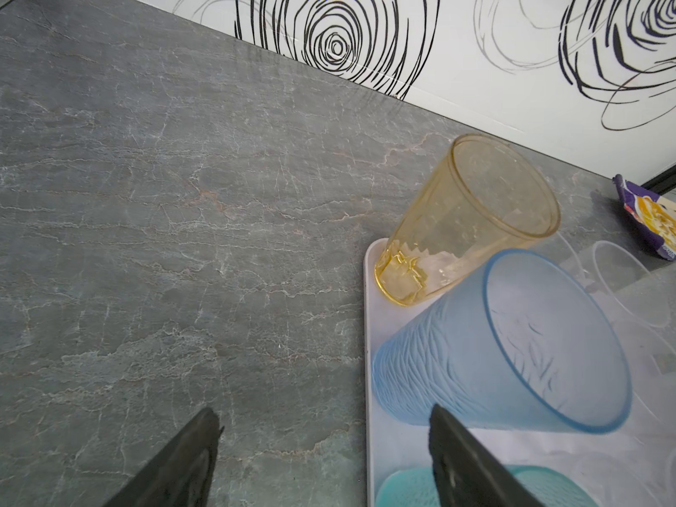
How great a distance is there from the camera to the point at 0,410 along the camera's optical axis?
0.16 m

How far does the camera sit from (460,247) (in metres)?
0.19

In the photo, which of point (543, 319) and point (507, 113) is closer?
point (543, 319)

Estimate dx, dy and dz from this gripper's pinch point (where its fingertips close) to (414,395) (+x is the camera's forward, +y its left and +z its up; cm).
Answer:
(9.2, -5.5, -3.4)

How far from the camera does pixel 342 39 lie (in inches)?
18.53

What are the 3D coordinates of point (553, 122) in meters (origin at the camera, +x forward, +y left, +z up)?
(0.576, -0.418, 0.238)

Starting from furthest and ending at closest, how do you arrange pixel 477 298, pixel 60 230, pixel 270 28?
pixel 270 28
pixel 60 230
pixel 477 298

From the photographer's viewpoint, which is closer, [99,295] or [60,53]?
[99,295]

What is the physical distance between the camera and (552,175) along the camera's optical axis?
547 mm

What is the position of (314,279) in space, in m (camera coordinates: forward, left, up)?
(0.273, 0.023, -0.023)

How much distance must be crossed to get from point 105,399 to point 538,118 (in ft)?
2.44

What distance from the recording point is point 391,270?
257 millimetres

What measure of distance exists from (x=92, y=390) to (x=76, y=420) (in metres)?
0.02

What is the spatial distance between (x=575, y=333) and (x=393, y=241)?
0.13 m

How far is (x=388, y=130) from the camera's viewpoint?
17.27 inches

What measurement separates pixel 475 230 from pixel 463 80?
46.0 centimetres

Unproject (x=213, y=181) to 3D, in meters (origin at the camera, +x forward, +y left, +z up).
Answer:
(0.286, 0.129, 0.068)

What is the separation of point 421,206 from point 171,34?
0.41 m

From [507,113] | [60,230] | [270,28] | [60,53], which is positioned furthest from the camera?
[507,113]

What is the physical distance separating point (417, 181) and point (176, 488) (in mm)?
396

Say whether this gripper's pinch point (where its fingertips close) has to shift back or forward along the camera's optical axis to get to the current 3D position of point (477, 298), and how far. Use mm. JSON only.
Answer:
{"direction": "forward", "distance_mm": 43}

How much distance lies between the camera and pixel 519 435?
26.4cm

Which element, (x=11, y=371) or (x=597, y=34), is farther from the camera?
(x=597, y=34)

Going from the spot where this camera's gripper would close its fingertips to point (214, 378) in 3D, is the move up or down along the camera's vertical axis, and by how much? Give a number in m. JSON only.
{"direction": "down", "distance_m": 0.034}

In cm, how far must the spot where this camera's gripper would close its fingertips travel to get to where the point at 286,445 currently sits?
13.5

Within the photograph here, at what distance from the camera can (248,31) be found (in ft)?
1.50

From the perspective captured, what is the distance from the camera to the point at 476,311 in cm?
13.4
